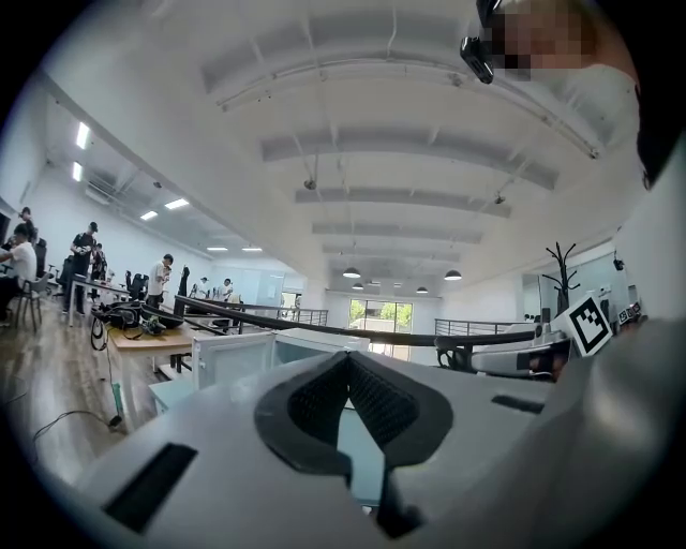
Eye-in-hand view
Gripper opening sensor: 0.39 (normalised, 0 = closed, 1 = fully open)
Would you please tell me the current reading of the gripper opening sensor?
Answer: 0.39 (normalised)
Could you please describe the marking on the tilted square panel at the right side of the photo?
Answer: A blocky black-and-white marker pattern
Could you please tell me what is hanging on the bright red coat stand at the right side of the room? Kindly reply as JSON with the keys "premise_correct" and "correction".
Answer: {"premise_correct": false, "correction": "The branching stand on the right is black or very dark, not bright red, and nothing can clearly be seen hanging on it."}
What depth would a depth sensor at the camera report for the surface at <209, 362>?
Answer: 0.37 m
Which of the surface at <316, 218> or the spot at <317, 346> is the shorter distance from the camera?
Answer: The spot at <317, 346>
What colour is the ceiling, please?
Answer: White
